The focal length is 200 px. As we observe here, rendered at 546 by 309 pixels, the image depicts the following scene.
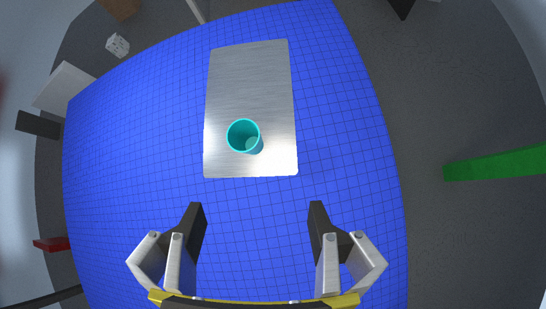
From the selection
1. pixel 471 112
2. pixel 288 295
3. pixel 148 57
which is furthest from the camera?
pixel 471 112

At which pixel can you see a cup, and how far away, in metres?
[244, 137], 0.500 metres

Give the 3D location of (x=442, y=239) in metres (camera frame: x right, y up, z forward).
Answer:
(1.322, -0.665, 1.082)

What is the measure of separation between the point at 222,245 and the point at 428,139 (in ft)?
5.046

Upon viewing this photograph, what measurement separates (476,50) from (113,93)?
10.407 feet

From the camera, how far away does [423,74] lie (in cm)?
128.1

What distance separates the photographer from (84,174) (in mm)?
597

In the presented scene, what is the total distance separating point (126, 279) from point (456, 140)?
2.234 meters

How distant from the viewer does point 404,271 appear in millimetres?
419

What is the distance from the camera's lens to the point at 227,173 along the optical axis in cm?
51.7

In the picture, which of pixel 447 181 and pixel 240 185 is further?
pixel 447 181

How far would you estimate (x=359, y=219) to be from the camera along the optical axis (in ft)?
1.514

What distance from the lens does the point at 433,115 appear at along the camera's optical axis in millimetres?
1229

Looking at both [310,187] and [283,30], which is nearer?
[310,187]

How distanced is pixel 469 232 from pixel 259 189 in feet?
6.161

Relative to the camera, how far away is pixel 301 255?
0.466 meters

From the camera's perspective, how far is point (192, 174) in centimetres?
53.1

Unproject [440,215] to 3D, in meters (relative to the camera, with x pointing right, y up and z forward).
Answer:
(1.277, -0.463, 1.117)
